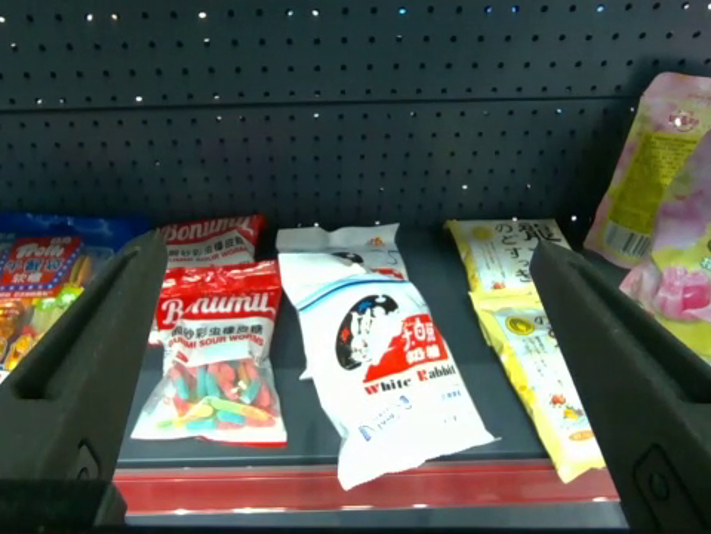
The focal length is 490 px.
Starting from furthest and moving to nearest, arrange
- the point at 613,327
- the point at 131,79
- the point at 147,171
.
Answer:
1. the point at 147,171
2. the point at 131,79
3. the point at 613,327

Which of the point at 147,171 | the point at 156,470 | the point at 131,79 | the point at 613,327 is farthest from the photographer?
the point at 147,171

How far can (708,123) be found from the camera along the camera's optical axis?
0.495m

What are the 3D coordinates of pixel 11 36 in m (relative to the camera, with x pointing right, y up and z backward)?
(-0.308, 0.207, -0.407)

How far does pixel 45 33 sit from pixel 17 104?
84mm

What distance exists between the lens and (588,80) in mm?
494

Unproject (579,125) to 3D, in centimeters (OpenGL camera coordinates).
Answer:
(23.3, 14.8, -52.8)

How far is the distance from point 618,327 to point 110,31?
1.549 feet

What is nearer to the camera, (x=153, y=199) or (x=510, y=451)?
(x=510, y=451)

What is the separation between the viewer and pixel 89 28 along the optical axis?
412 millimetres

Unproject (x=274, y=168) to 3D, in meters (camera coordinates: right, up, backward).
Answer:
(-0.090, 0.108, -0.529)

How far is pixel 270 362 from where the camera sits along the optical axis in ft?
1.490

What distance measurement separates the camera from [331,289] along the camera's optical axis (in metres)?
0.431

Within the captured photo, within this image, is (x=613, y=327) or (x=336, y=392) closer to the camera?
(x=613, y=327)

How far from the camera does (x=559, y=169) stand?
568 millimetres

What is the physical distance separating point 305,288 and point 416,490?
7.73 inches

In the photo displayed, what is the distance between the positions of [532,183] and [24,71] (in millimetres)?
542

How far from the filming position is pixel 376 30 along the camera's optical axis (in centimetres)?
44.1

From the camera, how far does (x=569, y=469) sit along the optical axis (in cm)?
39.5

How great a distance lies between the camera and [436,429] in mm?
397

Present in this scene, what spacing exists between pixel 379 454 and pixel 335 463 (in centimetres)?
4.4

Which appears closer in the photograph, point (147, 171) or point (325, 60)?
point (325, 60)

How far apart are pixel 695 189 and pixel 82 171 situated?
1.966 feet
